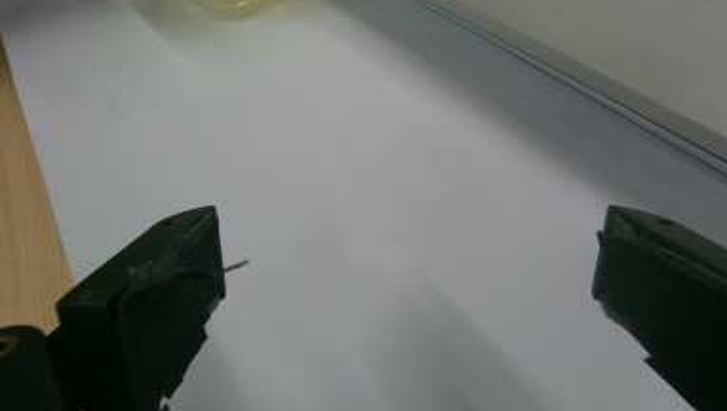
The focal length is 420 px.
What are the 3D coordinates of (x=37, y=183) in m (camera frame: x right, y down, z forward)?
(-0.177, -0.012, 0.227)

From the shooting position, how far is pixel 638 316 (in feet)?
0.259

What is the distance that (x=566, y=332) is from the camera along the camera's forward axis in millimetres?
142

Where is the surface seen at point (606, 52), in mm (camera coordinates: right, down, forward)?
(123, -78, 204)

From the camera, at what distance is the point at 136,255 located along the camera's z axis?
0.070 meters

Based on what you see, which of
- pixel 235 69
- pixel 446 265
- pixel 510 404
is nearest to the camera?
pixel 510 404

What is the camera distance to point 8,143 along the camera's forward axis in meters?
0.245

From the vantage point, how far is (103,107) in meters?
0.231

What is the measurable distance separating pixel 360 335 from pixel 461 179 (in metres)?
0.082

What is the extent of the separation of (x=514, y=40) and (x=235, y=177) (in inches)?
6.51

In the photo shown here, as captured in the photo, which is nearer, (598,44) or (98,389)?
(98,389)

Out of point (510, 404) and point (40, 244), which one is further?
point (40, 244)

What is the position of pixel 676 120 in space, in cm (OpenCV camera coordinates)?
(13.8, -3.7, 17.7)

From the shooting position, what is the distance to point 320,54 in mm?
248

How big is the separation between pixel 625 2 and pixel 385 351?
9.25 inches

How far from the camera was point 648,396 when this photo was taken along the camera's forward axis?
0.422 ft

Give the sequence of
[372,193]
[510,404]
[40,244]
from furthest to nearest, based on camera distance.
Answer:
[40,244] > [372,193] > [510,404]

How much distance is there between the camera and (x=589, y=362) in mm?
136

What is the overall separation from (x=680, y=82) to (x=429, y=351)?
0.562 ft

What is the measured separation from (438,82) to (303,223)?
0.364 feet

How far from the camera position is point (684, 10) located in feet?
0.728

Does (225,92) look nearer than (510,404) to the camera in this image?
No

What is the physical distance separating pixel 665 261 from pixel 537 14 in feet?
0.662
